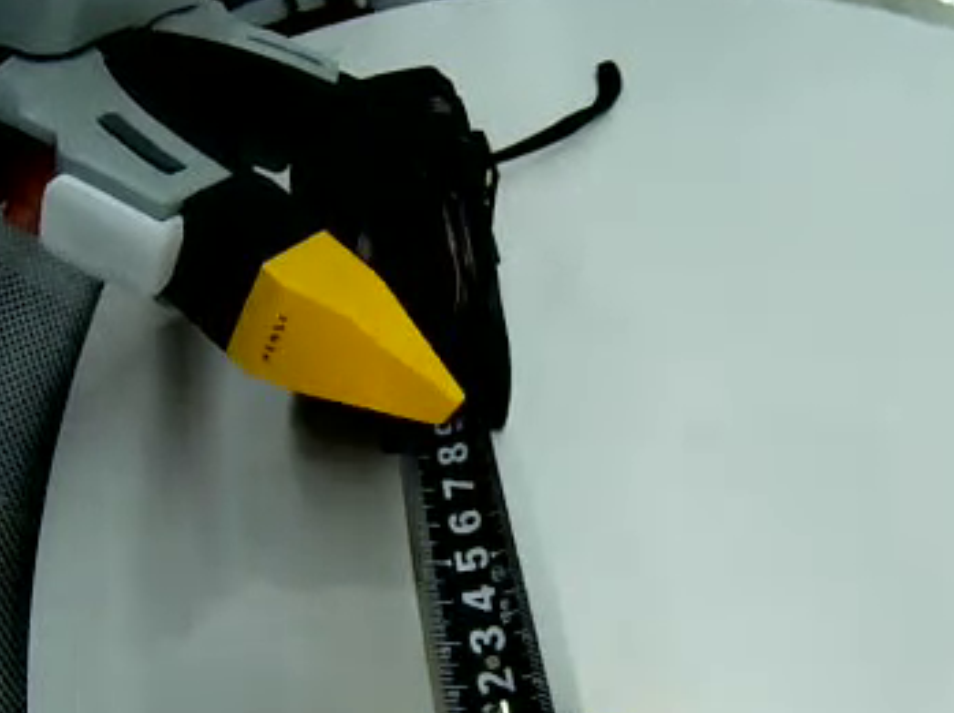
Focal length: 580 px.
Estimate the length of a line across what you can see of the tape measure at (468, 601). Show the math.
True span ≈ 2.3 cm
Edges: (421, 612), (522, 589)
Span in pixels = √((522 − 421)² + (612 − 589)²) = 104 px
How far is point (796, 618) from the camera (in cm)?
12.9
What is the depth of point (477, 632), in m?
0.12
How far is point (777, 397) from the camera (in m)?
0.16
